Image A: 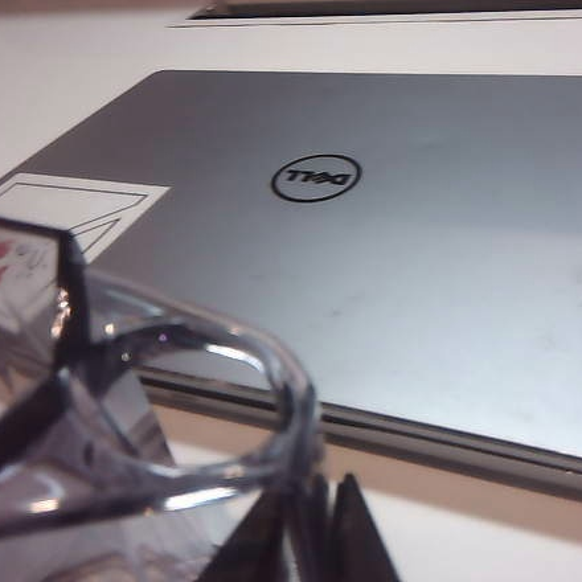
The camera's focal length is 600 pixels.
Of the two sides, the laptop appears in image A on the right.
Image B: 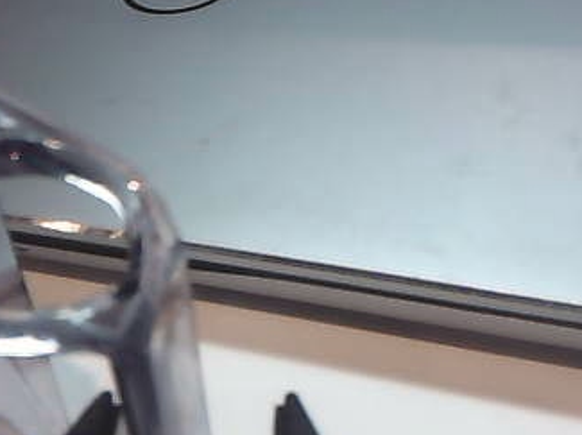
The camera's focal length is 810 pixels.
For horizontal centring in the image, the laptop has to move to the left.
